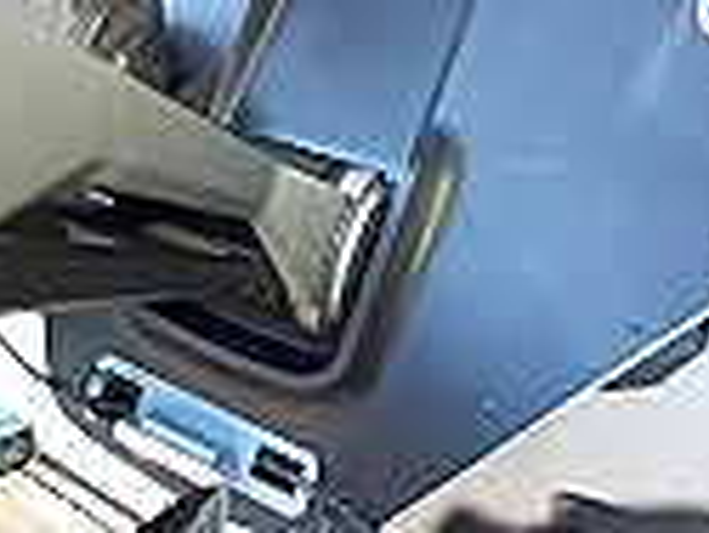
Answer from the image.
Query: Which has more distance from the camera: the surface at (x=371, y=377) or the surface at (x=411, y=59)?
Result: the surface at (x=411, y=59)
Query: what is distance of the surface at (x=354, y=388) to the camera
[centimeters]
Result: 38.6cm
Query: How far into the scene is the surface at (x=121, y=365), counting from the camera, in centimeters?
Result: 43.6cm
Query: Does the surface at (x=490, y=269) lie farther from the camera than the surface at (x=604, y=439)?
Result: no
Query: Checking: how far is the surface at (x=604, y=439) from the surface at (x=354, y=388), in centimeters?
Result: 35.8cm
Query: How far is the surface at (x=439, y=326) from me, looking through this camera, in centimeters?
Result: 37.8cm
